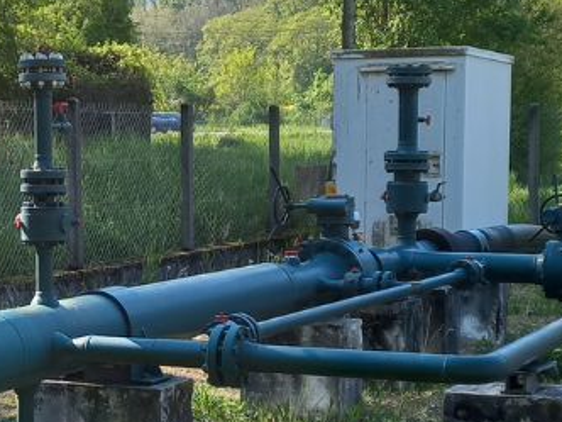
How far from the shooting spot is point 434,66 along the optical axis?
39.8 ft

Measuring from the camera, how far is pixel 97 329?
15.6ft

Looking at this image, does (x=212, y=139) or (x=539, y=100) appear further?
(x=539, y=100)

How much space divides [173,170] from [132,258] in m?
1.43

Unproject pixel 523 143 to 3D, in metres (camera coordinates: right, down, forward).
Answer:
(4.50, -1.25, 25.81)

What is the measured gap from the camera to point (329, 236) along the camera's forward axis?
270 inches

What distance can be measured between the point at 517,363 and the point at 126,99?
24.8 meters

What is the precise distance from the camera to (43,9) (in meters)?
27.4

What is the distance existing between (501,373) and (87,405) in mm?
1587

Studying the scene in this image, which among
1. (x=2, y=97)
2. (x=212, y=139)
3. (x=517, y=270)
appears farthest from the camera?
(x=2, y=97)

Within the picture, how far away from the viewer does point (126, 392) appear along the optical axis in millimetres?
4753

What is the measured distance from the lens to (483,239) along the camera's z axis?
27.7ft

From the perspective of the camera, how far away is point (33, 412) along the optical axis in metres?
4.45

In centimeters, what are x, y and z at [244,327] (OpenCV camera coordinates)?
(-12, 37, 427)

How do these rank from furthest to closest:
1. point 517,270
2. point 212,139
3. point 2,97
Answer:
point 2,97 > point 212,139 > point 517,270

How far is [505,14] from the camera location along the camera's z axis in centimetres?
2412

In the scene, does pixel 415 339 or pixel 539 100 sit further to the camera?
pixel 539 100

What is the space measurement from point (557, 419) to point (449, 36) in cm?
1996

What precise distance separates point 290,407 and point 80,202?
4102 mm

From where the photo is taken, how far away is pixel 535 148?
14.3 meters

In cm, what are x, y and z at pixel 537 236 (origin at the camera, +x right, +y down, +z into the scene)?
(178, 18, 962)

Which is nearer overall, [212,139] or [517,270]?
[517,270]

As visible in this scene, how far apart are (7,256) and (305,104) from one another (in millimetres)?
62578
